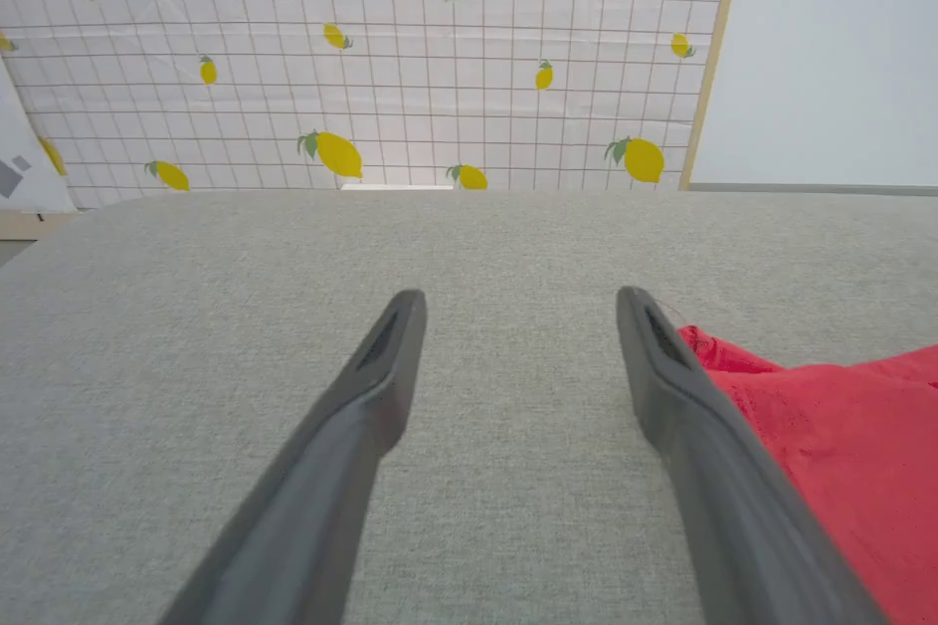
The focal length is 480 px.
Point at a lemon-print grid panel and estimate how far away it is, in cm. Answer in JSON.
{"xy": [363, 58], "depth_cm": 83.7}
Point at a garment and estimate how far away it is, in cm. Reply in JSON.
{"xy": [911, 466], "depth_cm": 18.9}
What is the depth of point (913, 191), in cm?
118.6
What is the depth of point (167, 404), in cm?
22.8
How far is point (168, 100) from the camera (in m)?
0.87
